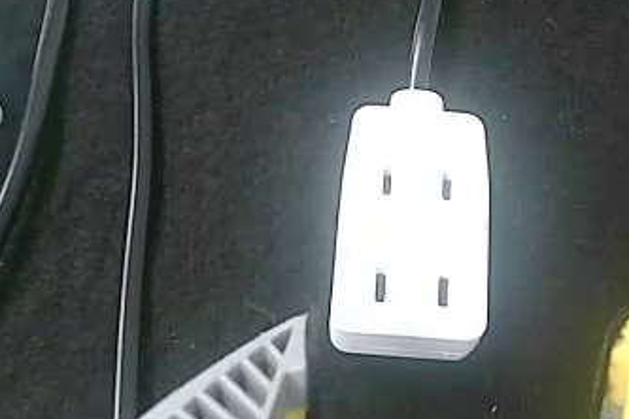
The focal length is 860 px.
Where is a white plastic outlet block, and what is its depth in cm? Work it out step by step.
Position in the image: (410, 263)
Edge pixels: (339, 217), (488, 229)
Apparent size = sqrt((488 - 339)^2 + (229 - 217)^2) = 149 px
Physical size ≈ 2.9 cm
Distance = focal length * physical size / apparent size = 860 * 2.9 / 149 = 16.7 cm
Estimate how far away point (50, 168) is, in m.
0.182
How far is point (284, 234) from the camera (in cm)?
18.7
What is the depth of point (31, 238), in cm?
17.7
